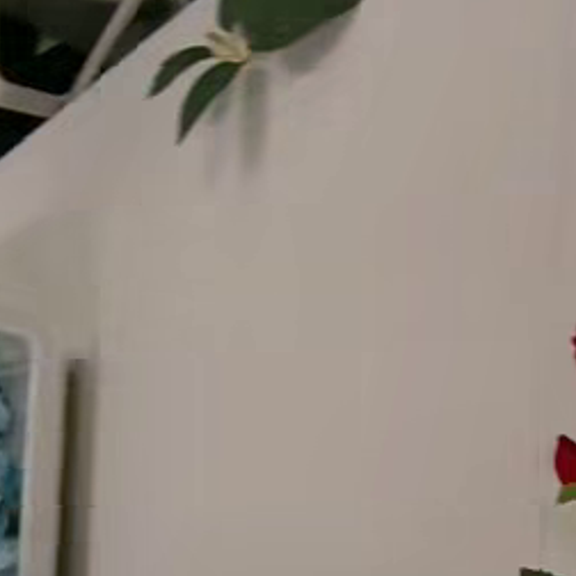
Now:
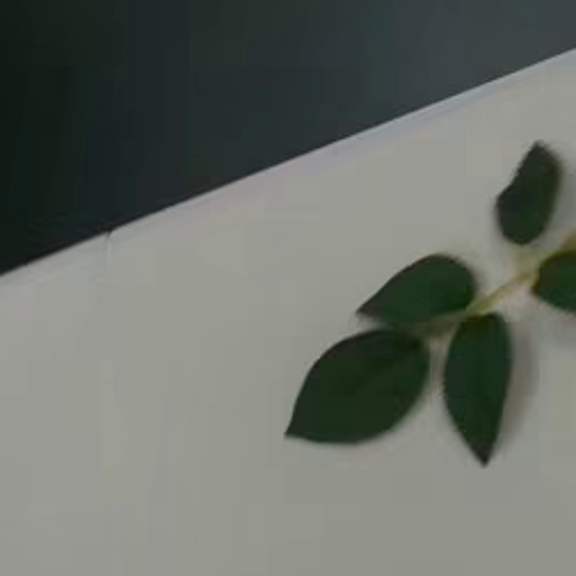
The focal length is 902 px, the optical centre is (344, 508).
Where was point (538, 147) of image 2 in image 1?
out of view
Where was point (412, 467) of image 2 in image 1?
out of view
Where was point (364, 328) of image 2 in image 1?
out of view
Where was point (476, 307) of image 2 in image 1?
out of view
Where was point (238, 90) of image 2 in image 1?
out of view
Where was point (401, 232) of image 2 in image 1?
out of view
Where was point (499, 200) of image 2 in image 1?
out of view
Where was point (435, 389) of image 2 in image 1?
out of view
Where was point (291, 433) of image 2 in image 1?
out of view
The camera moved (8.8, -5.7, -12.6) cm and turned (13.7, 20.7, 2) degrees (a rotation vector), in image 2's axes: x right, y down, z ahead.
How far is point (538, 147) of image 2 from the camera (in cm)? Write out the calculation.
In image 1: out of view, so can't triangulate
Depth: about 35.8 cm
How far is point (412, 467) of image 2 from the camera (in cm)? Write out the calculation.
In image 1: out of view, so can't triangulate
Depth: about 36.7 cm
